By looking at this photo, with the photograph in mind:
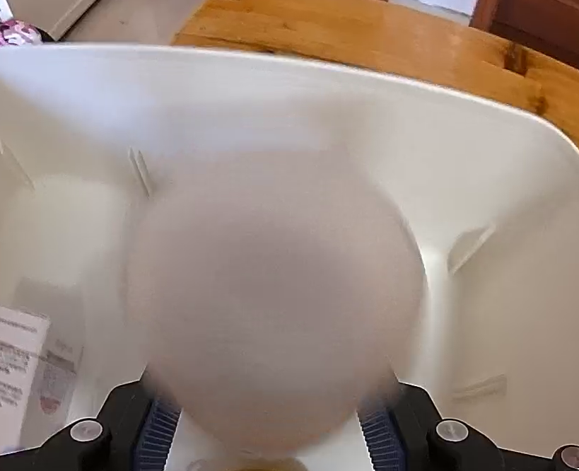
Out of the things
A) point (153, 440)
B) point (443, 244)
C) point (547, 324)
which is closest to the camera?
point (153, 440)

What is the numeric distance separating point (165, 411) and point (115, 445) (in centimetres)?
1.9

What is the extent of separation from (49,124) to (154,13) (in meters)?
1.418

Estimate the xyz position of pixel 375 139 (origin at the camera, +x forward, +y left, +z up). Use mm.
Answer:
(133, -27, 30)

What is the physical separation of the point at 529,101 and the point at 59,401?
300 mm

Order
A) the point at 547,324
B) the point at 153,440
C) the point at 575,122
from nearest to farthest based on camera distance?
the point at 153,440 → the point at 547,324 → the point at 575,122

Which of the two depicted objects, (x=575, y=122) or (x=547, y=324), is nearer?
(x=547, y=324)

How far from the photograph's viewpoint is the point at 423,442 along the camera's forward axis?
0.074 m

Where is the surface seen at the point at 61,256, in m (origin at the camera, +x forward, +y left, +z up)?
(0.180, 0.105, -0.010)

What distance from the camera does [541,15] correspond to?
1261mm

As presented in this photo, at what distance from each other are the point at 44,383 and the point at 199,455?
0.207 ft

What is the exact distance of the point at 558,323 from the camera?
10.4cm

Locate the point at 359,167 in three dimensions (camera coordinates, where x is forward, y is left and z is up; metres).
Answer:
(0.145, -0.024, 0.023)

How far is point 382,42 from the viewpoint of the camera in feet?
0.838

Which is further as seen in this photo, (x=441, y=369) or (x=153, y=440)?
(x=441, y=369)

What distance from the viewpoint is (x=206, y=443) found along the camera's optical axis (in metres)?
0.148

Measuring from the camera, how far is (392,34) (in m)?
0.261

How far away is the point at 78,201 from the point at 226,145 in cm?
9.0

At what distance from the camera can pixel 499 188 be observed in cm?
13.4

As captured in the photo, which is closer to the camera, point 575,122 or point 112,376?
point 112,376

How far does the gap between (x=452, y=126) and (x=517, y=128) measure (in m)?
0.020

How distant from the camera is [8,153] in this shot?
17.0cm

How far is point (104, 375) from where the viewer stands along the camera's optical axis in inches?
6.20
